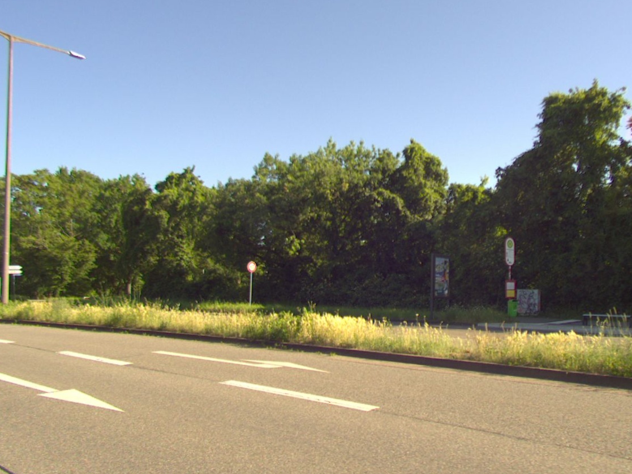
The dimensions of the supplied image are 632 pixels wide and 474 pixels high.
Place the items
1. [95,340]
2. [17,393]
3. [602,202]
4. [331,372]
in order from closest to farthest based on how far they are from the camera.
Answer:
[17,393] < [331,372] < [95,340] < [602,202]

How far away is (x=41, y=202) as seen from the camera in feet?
262

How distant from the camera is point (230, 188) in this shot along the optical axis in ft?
149

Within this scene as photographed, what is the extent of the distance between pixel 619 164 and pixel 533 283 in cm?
712

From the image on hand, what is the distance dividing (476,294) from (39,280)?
57963 mm

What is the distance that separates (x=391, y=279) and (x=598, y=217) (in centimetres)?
1406

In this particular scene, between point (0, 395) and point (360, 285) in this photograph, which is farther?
point (360, 285)

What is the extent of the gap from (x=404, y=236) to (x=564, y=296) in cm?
1252

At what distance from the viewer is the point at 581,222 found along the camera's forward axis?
27.3m

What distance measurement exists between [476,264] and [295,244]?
15949 mm

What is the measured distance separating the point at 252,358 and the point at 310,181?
27471mm

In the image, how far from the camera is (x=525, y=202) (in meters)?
29.3

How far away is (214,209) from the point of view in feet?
168

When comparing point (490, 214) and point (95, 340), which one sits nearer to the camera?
point (95, 340)

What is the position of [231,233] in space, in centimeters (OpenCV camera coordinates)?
(-579, -17, 4011)

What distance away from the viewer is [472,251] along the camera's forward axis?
30.1 m

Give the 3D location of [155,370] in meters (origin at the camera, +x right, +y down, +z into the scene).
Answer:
(-3.27, 2.69, 11.83)

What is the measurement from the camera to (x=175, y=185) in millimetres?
52507

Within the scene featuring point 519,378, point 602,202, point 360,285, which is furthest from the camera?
point 360,285

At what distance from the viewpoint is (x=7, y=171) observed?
25.8 m

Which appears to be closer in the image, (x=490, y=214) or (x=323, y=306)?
(x=490, y=214)

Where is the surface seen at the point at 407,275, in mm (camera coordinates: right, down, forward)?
(6085, 2475, 36759)

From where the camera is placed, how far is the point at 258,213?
37.9 m
